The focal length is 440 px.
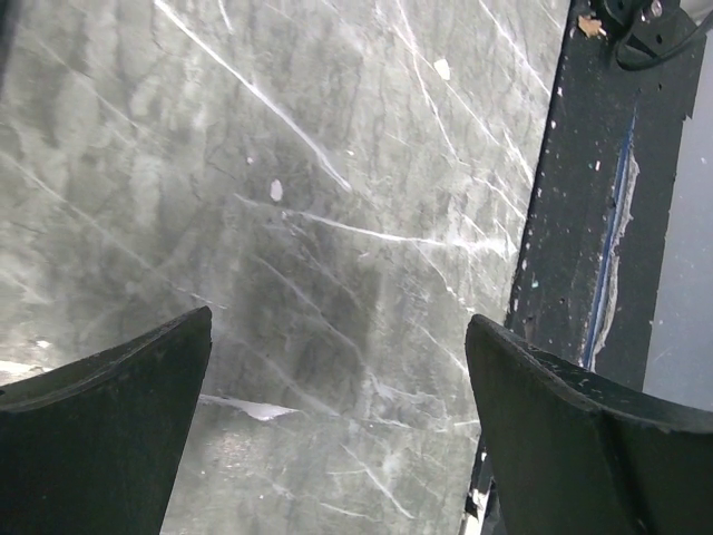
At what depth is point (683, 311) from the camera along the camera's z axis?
29.3 cm

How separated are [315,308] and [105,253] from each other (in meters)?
0.081

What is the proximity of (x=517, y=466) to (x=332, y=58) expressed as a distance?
0.170m

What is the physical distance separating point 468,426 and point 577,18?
0.789ft

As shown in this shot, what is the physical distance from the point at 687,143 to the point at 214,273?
32.5 centimetres

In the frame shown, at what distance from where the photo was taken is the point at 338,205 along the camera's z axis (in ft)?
0.618

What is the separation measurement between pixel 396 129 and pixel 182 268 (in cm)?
11.2

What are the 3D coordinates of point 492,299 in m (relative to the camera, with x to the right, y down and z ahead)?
(0.071, 0.015, 0.225)

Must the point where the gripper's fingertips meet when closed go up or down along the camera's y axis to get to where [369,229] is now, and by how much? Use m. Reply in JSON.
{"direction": "up", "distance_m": 0.036}

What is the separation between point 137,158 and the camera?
155 millimetres

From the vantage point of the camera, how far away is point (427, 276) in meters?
0.208

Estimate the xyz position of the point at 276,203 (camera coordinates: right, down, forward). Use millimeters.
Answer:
(-32, -27, 177)

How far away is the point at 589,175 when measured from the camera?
258 millimetres

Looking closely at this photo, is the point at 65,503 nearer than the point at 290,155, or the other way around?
the point at 65,503

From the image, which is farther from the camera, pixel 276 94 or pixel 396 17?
pixel 396 17

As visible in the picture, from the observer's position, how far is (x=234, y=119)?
0.557ft

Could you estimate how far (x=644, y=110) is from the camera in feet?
0.906

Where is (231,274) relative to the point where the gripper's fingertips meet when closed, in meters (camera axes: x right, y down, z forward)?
(-0.042, -0.016, 0.019)

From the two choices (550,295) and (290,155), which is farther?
(550,295)

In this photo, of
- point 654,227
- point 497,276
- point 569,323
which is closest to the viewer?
point 497,276

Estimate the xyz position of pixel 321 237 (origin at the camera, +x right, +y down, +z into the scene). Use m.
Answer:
(-0.014, -0.014, 0.185)

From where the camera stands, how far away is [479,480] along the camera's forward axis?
0.721 feet

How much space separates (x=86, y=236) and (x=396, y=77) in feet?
0.479

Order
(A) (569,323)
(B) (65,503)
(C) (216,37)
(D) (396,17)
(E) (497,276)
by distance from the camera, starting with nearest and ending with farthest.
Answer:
1. (B) (65,503)
2. (C) (216,37)
3. (D) (396,17)
4. (E) (497,276)
5. (A) (569,323)

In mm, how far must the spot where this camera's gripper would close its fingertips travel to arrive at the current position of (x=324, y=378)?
46

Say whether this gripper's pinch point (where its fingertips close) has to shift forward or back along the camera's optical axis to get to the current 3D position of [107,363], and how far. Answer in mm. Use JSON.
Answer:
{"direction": "back", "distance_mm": 54}

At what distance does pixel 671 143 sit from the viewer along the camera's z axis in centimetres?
28.9
